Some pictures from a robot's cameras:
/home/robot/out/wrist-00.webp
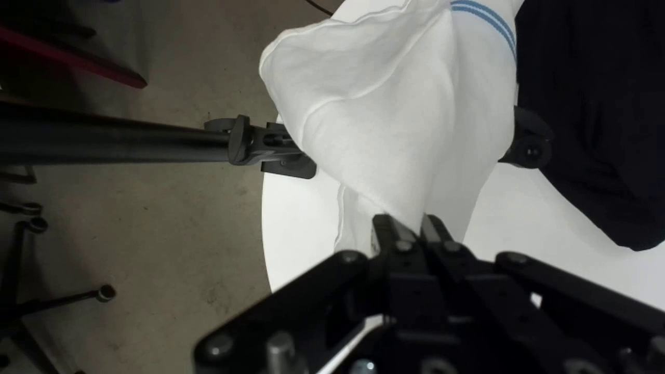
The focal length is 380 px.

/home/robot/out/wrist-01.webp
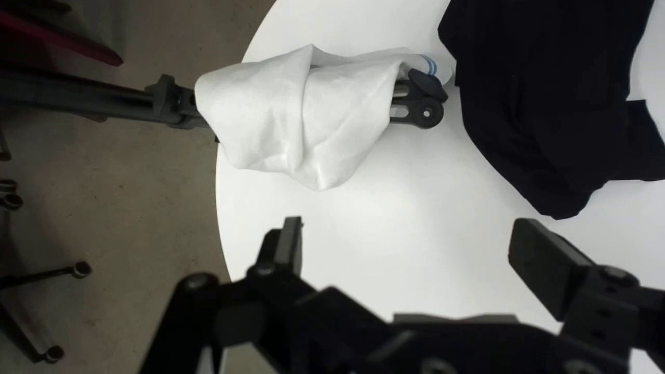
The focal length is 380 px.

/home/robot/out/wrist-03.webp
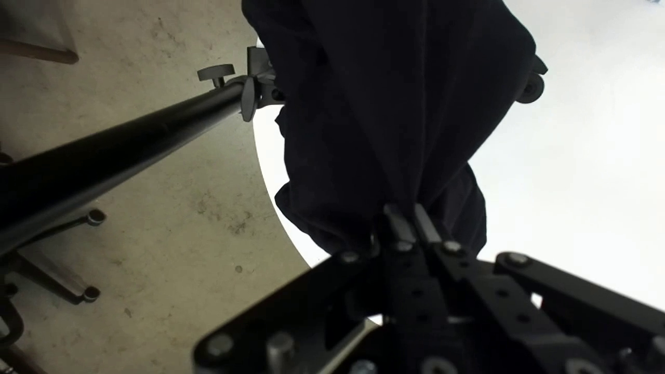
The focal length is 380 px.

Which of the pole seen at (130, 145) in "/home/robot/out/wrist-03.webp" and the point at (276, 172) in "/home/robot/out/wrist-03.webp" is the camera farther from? The point at (276, 172) in "/home/robot/out/wrist-03.webp".
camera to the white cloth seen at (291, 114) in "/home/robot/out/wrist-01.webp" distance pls 0.31 meters, roughly.
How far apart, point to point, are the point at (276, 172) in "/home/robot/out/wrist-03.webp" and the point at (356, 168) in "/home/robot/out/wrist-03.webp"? Straight line: 0.47 meters.
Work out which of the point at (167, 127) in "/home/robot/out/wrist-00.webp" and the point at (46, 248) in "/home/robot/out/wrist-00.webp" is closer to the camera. The point at (167, 127) in "/home/robot/out/wrist-00.webp" is nearer the lens.
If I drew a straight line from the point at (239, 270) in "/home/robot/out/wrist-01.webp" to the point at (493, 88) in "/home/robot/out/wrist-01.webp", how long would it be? Looks like 0.48 meters.
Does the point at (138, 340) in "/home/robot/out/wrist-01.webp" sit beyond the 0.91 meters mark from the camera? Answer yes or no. Yes.
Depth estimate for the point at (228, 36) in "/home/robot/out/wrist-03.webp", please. The point at (228, 36) in "/home/robot/out/wrist-03.webp" sits about 1.30 meters away.
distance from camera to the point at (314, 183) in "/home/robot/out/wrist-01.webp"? About 0.36 meters.
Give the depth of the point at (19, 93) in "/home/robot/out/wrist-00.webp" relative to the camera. The depth is 1.67 meters.
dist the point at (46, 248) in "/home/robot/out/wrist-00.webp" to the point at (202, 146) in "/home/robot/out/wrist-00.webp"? Roughly 1.72 meters.
